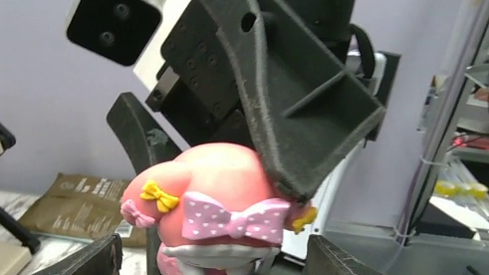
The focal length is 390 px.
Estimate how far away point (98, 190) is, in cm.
80.4
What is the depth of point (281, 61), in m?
0.164
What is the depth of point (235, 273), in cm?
13.2
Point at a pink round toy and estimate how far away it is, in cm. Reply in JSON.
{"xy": [214, 206], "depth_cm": 10.4}
